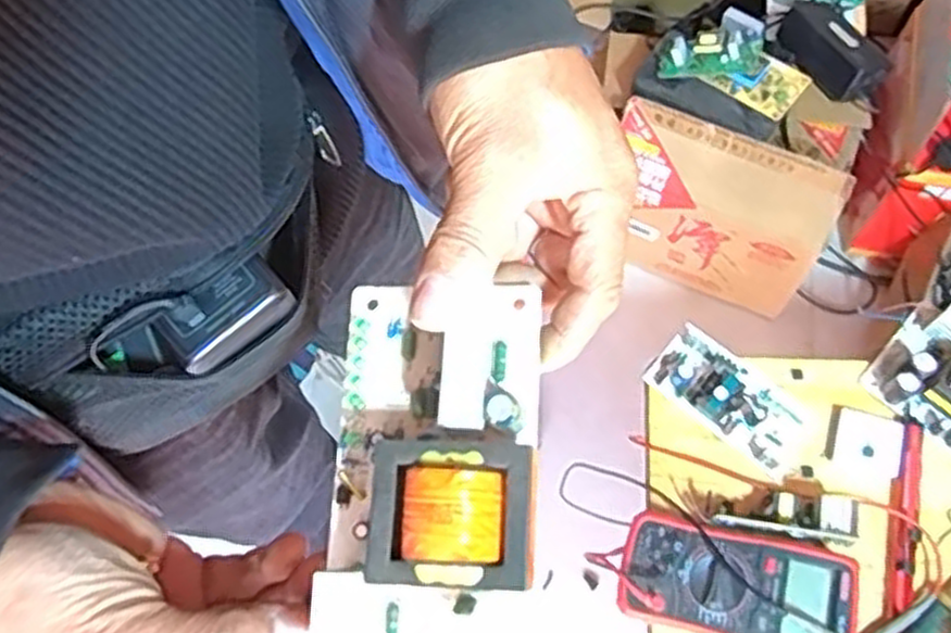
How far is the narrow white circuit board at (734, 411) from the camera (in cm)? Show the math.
Opposite edges: (659, 352), (798, 458)
Actual span: about 15.7 cm
Span in the image = sqrt((798 - 659)^2 + (458 - 352)^2) = 175 px
Focal length: about 840 px
Depth = focal length * actual span / span in the image = 840 * 15.7 / 175 = 75.4 cm
